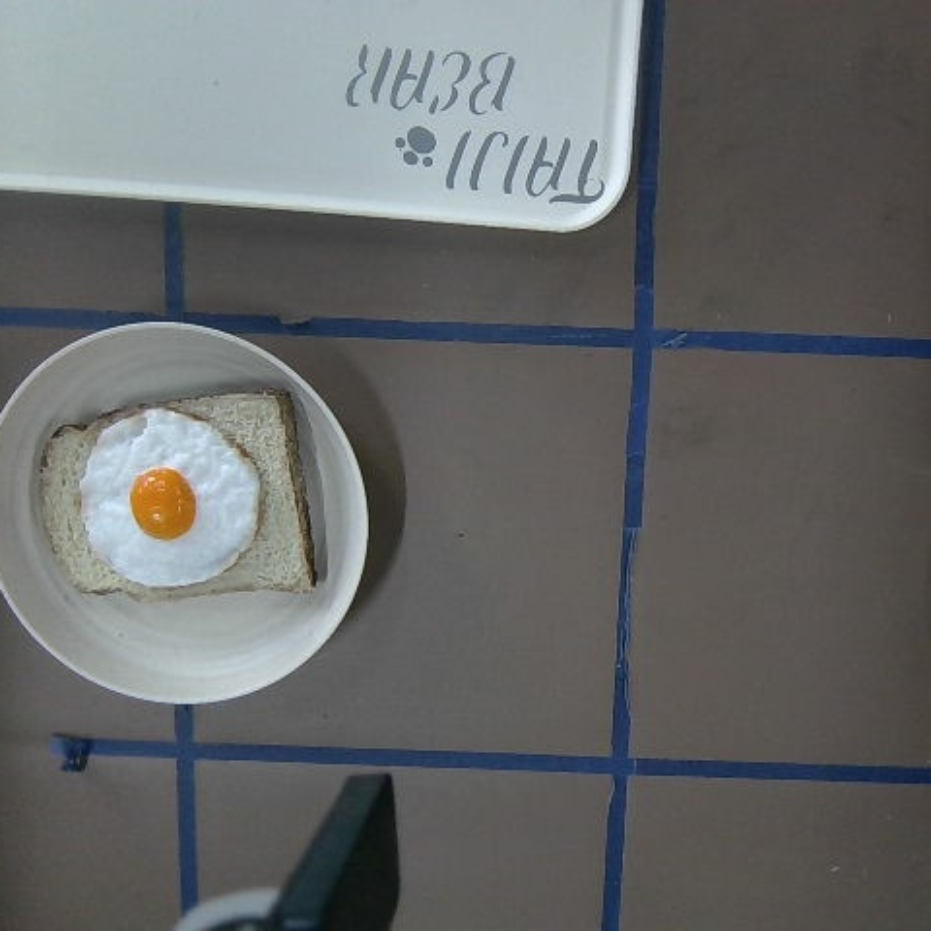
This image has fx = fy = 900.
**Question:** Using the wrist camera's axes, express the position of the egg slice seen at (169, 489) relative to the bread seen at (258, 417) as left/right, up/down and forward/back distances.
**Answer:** left by 0.042 metres, then down by 0.036 metres, then back by 0.007 metres

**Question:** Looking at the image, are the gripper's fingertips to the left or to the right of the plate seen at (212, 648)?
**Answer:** right

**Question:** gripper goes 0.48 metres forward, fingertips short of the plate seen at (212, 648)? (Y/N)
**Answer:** N

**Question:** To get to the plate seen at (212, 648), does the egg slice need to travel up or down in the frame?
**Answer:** down

